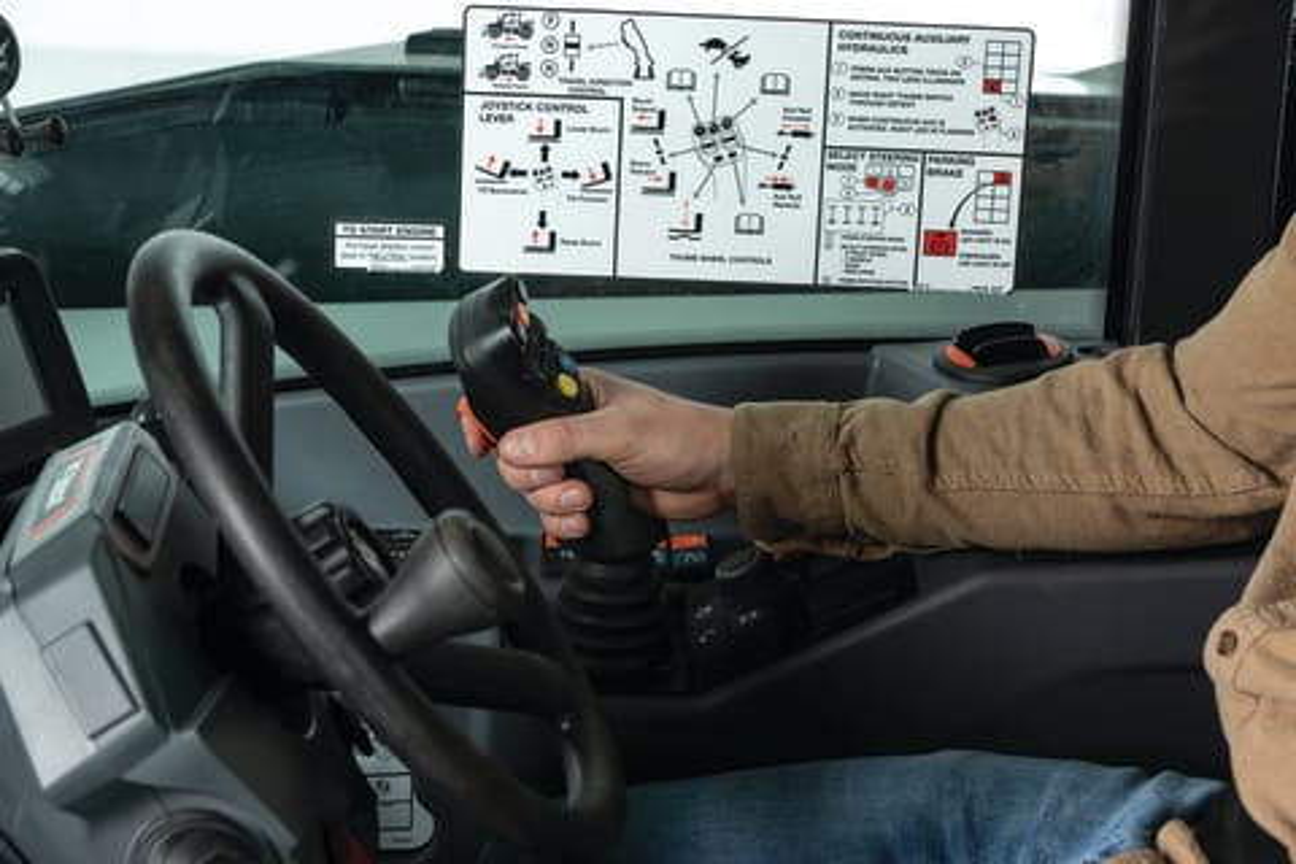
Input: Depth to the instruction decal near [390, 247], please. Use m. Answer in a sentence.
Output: The instruction decal near [390, 247] sits 1.69 metres from the camera.
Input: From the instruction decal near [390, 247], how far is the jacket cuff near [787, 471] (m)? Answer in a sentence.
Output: In the real scene, the instruction decal near [390, 247] and the jacket cuff near [787, 471] are separated by 0.37 metres, point to point.
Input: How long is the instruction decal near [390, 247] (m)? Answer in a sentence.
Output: Physically, the instruction decal near [390, 247] is about 0.07 metres in length.
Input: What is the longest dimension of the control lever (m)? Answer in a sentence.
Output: Taking its longest dimension, the control lever measures about 0.24 metres.
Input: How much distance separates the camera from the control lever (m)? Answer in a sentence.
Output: The control lever is at a depth of 1.48 metres.
